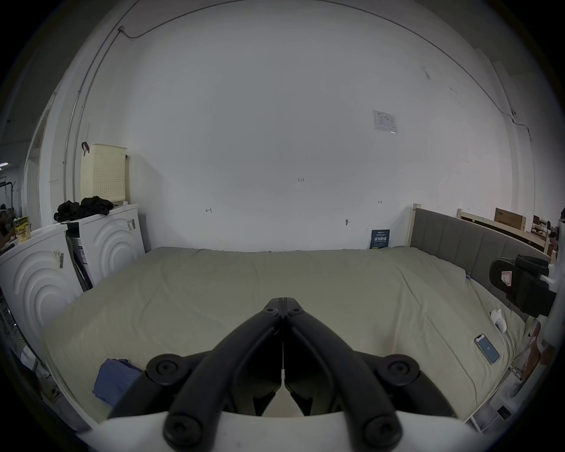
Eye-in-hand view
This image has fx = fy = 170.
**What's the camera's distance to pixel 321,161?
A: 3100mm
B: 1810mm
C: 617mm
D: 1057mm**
D: 1057mm

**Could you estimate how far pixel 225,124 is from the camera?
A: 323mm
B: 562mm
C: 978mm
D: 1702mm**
C: 978mm

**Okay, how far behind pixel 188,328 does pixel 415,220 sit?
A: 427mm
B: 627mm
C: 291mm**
B: 627mm

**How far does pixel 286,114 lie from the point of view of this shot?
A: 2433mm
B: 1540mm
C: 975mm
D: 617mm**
C: 975mm

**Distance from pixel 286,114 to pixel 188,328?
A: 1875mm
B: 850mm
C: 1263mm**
C: 1263mm

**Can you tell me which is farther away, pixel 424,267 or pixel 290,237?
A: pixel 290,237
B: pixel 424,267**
A: pixel 290,237

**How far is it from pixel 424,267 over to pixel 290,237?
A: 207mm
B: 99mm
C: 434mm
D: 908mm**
D: 908mm

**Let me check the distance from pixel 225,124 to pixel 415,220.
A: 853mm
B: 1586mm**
B: 1586mm

